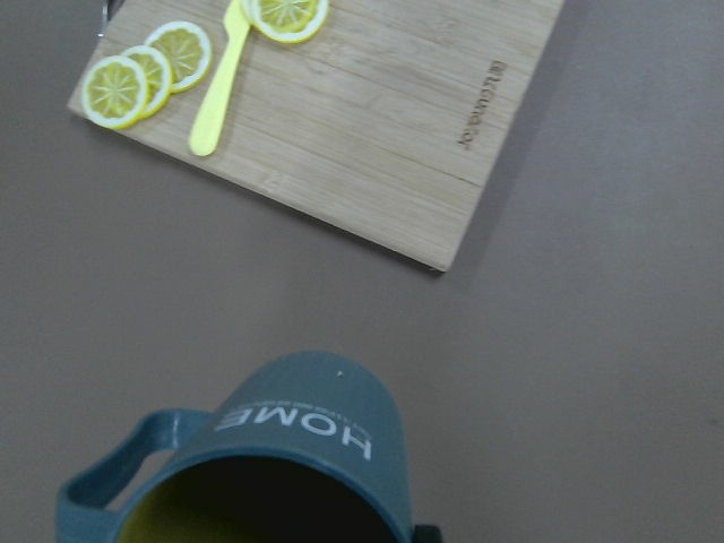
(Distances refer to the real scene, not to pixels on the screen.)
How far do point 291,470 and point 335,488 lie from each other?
0.76 inches

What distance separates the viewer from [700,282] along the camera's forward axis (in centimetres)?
35.4

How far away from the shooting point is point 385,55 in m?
0.389

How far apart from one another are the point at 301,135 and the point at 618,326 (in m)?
0.262

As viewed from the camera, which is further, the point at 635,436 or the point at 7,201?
the point at 7,201

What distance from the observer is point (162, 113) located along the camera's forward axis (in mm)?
405

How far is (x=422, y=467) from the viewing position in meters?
0.361

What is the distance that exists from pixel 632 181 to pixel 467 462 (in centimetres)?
22.7

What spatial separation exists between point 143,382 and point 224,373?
0.064 metres

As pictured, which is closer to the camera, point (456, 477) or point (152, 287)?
point (456, 477)

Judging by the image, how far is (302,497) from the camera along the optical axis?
207mm

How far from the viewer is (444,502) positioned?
0.356 metres

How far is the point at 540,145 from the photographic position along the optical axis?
14.94 inches

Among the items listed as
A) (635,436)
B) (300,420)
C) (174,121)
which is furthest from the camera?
(174,121)

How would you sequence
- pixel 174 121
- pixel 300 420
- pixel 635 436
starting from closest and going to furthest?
pixel 300 420, pixel 635 436, pixel 174 121

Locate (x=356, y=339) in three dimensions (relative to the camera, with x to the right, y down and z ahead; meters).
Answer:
(-0.005, 0.051, 0.379)

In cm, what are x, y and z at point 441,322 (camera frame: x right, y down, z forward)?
(5.6, 3.8, 37.2)

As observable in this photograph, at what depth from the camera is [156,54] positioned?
40.3cm

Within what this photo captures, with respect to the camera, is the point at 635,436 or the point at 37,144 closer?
the point at 635,436

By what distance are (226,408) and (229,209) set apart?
0.271 m

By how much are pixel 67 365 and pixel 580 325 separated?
38.3 centimetres

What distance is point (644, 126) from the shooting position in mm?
372

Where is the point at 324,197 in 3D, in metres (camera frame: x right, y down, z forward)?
(-0.029, -0.053, 0.380)
